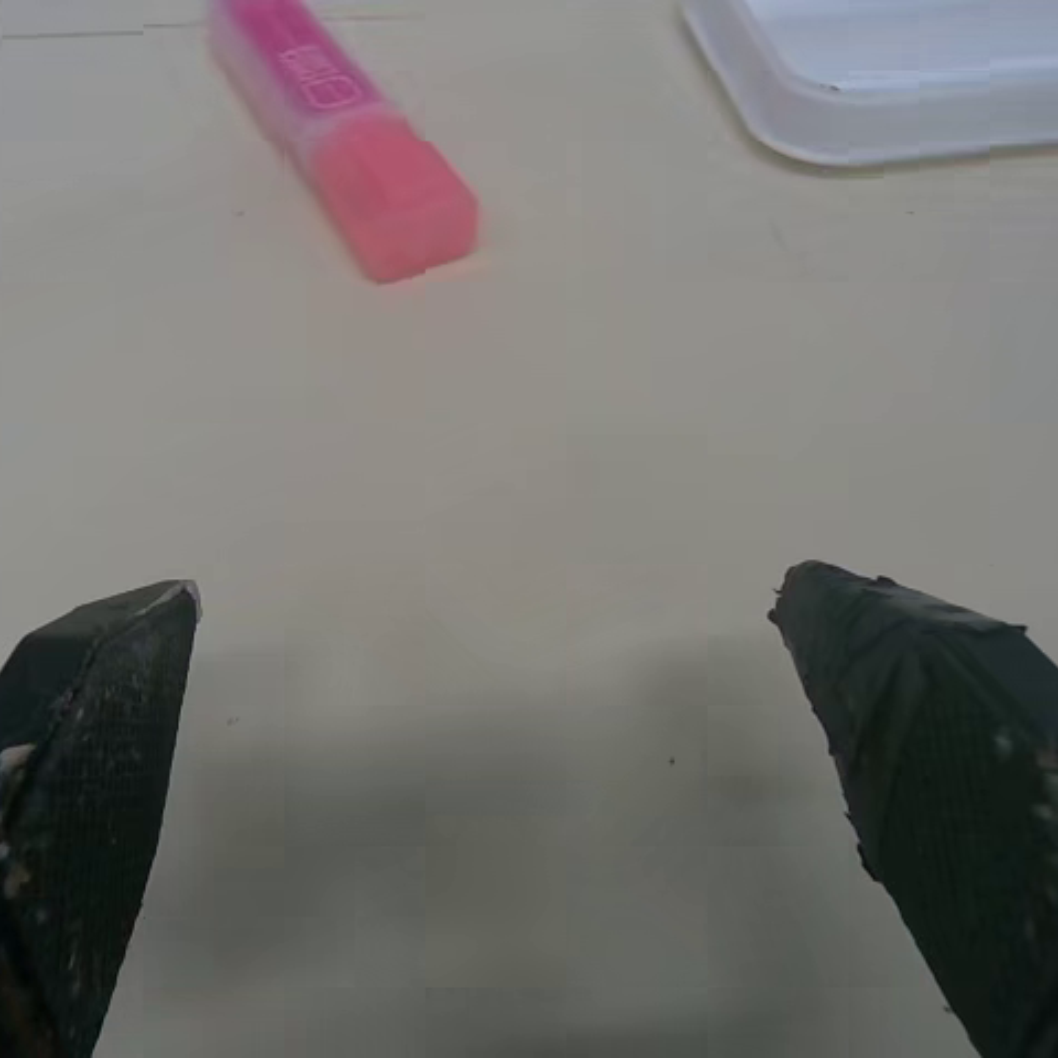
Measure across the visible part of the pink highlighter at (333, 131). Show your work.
Actual size ≈ 2.3 cm
Opposite edges: (295, 158), (382, 97)
Size in the image = √((382 − 295)² + (158 − 97)²) = 106 px
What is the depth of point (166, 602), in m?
0.09
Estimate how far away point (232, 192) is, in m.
0.20
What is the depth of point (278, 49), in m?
0.20
